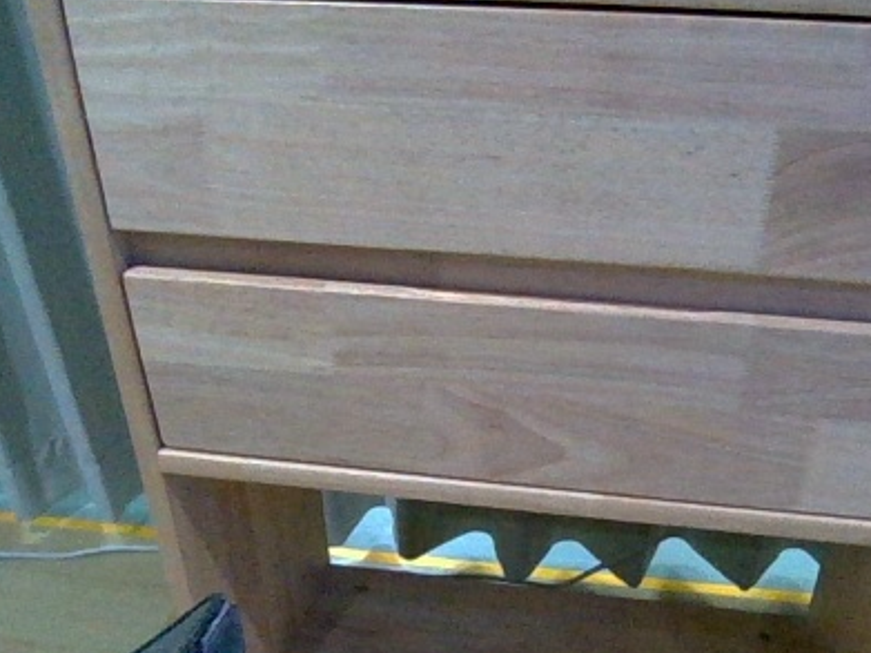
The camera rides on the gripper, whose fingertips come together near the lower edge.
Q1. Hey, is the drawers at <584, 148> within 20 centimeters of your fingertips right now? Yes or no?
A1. No

